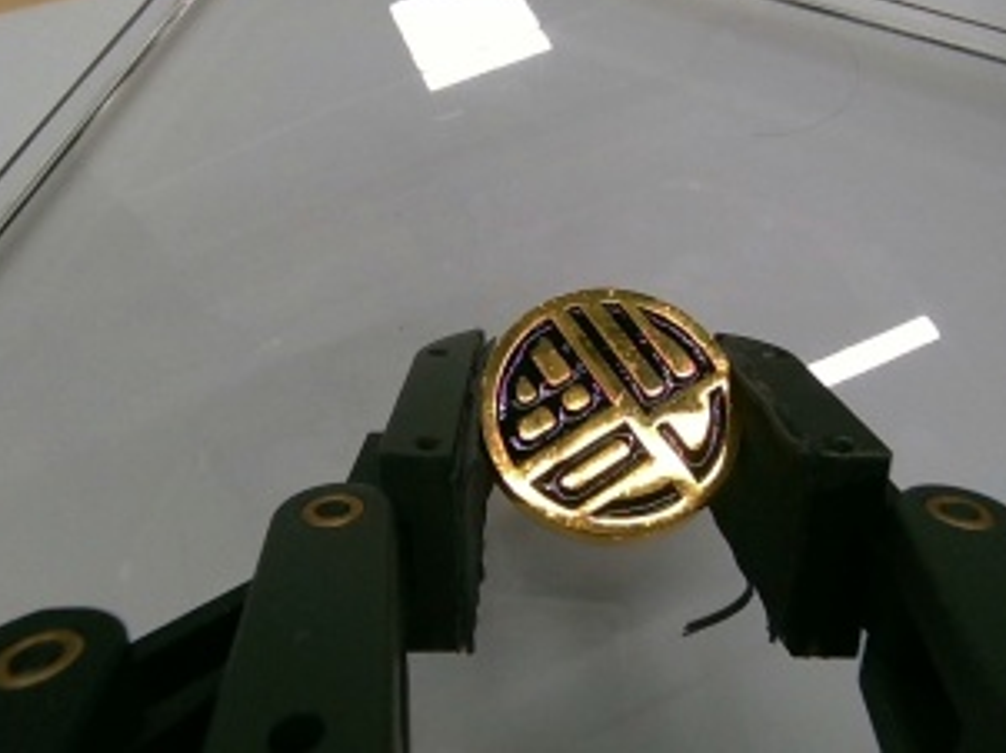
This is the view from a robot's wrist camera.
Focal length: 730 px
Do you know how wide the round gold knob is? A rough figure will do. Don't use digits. thirty millimetres
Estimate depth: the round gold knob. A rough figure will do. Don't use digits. eighty-six millimetres
